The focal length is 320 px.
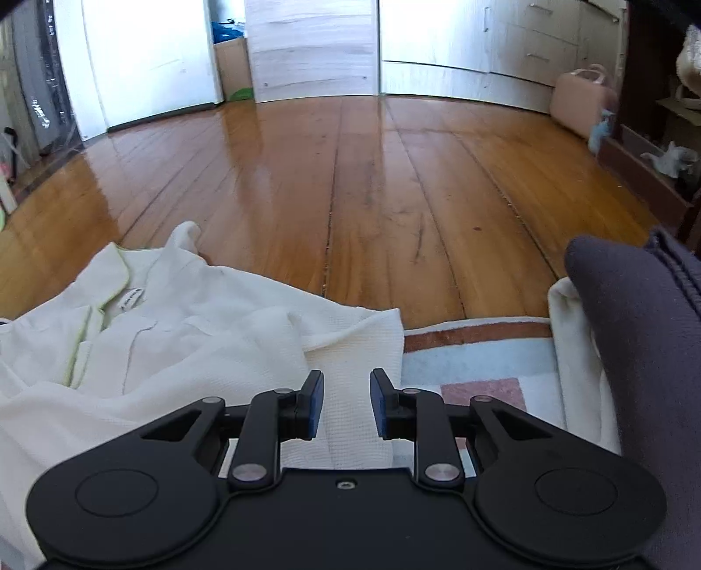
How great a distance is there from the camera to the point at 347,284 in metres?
0.333

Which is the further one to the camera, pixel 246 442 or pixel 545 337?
pixel 545 337

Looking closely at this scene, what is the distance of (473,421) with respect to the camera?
8.2 cm

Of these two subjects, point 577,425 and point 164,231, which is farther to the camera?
point 164,231

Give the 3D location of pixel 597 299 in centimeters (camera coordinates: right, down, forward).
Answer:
(18.0, -0.1, 17.8)

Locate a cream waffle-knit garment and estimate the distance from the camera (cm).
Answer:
(167, 333), 25.8 cm

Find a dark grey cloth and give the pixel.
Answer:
[649,351]

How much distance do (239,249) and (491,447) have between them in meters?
0.371

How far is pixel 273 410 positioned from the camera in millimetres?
83

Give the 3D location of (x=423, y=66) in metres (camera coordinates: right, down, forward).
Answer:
(0.279, -0.804, 0.884)

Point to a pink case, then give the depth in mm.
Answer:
(578, 97), 694 mm

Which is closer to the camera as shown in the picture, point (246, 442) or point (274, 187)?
point (246, 442)

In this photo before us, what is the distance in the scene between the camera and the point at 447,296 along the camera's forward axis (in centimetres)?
31.6

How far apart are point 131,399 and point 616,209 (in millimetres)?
793

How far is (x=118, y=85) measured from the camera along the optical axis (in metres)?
0.992

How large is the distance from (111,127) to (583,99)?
2006 millimetres

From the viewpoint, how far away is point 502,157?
58.1cm

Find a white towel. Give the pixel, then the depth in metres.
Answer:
(574, 360), 0.218 metres

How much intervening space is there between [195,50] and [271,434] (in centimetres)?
140.5

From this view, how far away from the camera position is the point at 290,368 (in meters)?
0.227

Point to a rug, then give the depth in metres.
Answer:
[473,347], 0.263 metres

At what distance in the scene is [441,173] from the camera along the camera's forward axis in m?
0.513
